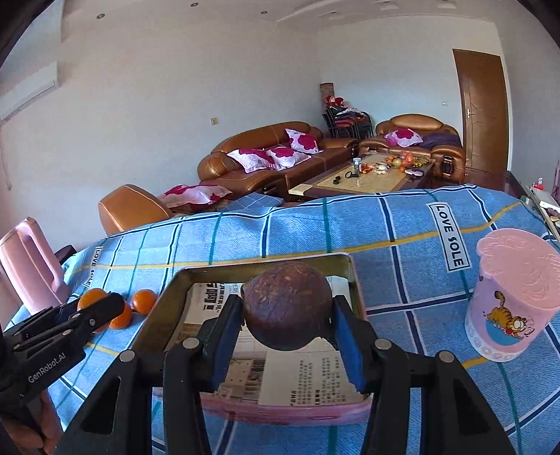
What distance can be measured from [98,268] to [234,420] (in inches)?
15.95

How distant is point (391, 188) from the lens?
1.272 m

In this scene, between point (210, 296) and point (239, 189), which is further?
point (239, 189)

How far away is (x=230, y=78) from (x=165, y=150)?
4.328 feet

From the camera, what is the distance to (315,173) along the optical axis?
7.922ft

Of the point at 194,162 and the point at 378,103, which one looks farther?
the point at 378,103

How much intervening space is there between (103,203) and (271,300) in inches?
56.27

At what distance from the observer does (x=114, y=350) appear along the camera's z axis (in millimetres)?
196

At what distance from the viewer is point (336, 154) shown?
8.956ft

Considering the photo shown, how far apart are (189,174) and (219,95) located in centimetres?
109.6

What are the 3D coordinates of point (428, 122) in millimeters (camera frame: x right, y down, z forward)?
(2232, -1637, 2584)

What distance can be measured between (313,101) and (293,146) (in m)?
1.581

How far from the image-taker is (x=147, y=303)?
248 mm

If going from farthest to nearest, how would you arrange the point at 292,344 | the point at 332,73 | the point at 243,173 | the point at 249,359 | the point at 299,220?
the point at 332,73, the point at 243,173, the point at 299,220, the point at 249,359, the point at 292,344

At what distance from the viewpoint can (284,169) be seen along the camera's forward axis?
7.491ft

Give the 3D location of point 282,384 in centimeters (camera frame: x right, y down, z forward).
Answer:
(0.1, 12.7, 15.0)

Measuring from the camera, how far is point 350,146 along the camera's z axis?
2.995 m

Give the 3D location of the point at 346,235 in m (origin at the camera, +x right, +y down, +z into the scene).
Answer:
(0.080, 0.009, 0.261)

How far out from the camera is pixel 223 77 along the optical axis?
2.378m

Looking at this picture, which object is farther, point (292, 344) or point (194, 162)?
point (194, 162)

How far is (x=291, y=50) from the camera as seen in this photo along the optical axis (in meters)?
3.044

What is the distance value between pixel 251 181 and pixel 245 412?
6.305 feet

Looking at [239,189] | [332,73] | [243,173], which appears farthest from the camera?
[332,73]
